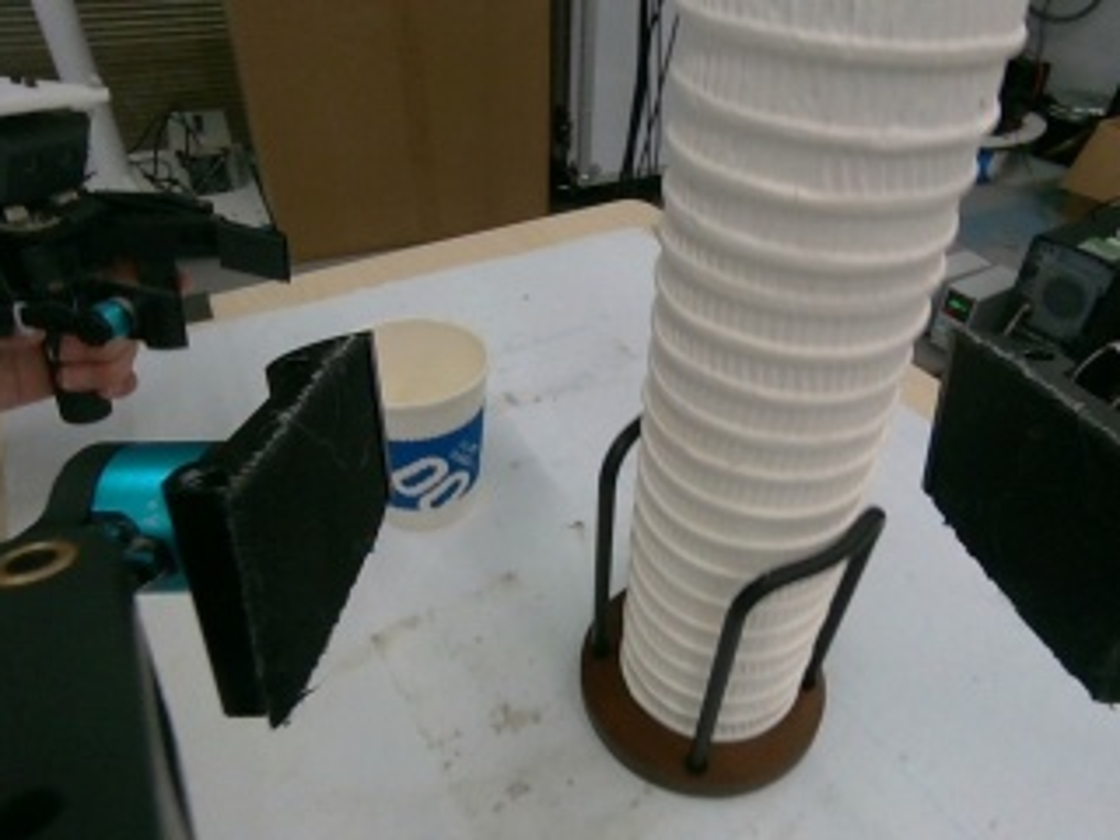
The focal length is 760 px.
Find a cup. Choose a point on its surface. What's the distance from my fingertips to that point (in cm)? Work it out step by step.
Where the fingertips would meet: pixel (658, 463), depth ~ 11.2 cm
Cup: pixel (432, 351), depth ~ 38.4 cm
Forward = object depth - fingertip depth = 38.4 - 11.2 = 27.2 cm
Right of the fingertips ~ -9.3 cm
Down from the fingertips ~ -4.0 cm
Distance = sqrt(forward**2 + right**2 + down**2) = sqrt(27.2**2 + (-9.3)**2 + (-4.0)**2) = 29.0 cm
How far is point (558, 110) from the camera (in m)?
2.151
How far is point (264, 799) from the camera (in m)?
0.292
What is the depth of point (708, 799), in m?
0.299
